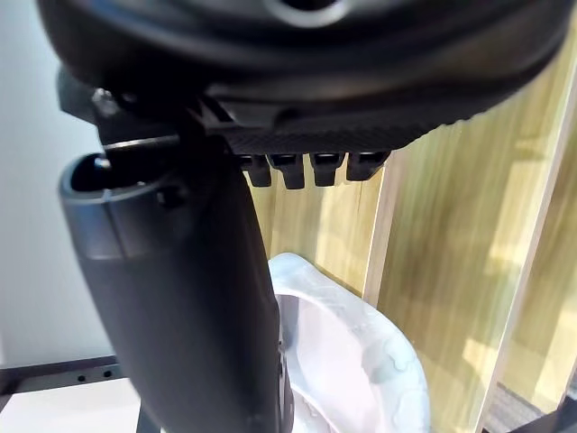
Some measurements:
Query: Which of the point at [274, 396] and the point at [190, 229] is at the front, depth-wise?
A: the point at [190, 229]
B: the point at [274, 396]
Result: A
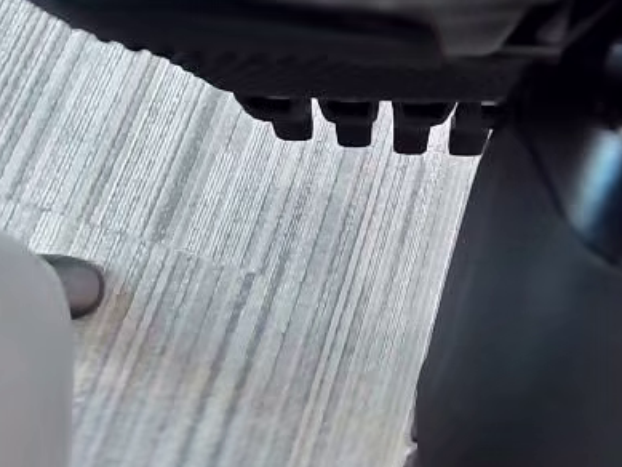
Query: Which of the point at [325, 291] and the point at [490, 208] is at the front, depth-wise?
A: the point at [490, 208]
B: the point at [325, 291]
Result: A
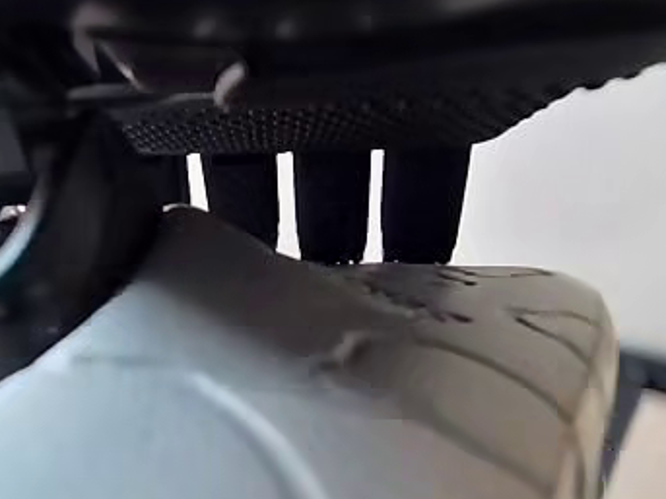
Query: Which of the point at [443, 206] and the point at [103, 214] is at the front, depth-wise?
A: the point at [103, 214]
B: the point at [443, 206]
Result: A
